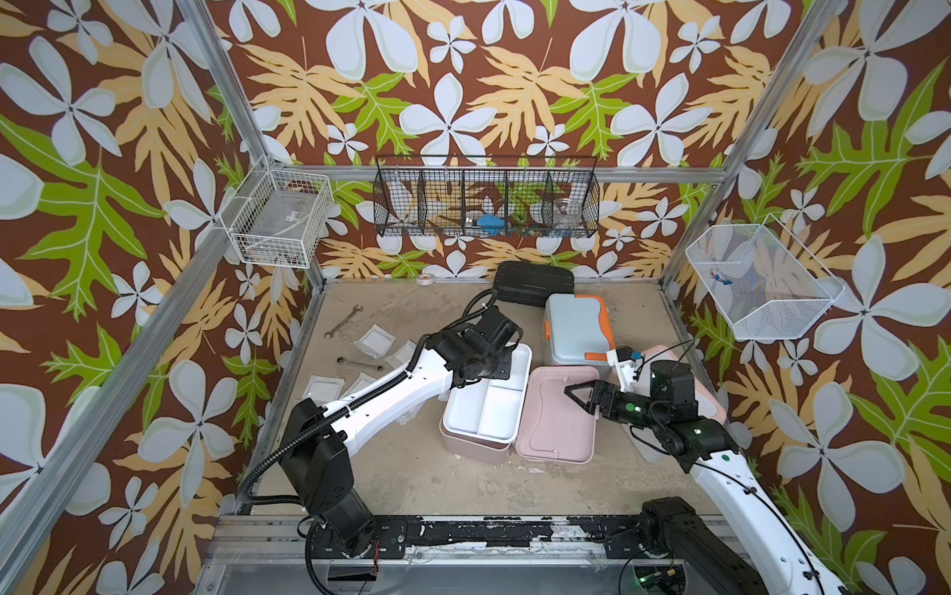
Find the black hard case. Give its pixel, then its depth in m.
(532, 282), 1.121 m
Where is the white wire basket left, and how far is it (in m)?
(276, 223), 0.866 m
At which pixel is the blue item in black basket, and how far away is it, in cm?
(492, 225), 96.4 cm
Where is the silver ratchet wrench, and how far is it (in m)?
(342, 360), 1.031 m
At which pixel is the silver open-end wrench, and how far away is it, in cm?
(356, 308), 115.6 cm
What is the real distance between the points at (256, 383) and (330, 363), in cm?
18.4
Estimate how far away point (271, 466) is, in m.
0.394
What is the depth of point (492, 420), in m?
0.765
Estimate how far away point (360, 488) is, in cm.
82.6
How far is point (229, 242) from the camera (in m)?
0.762
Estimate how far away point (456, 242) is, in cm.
115.4
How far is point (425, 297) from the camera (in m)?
1.196
